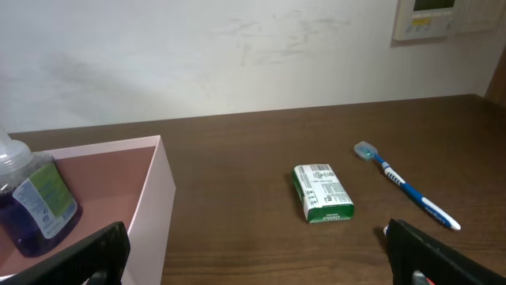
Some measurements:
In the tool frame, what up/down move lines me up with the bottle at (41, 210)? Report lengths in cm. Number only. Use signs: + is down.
12.0
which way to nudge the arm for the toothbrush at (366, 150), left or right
right
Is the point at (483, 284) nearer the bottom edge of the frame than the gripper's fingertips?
yes
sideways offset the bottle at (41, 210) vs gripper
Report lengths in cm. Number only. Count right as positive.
-24.0
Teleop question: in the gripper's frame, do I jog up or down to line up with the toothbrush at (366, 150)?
down
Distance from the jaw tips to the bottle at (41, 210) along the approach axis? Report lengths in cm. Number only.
15.7
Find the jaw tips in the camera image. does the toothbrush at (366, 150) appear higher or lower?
higher
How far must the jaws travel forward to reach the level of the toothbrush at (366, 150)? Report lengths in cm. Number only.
30.6
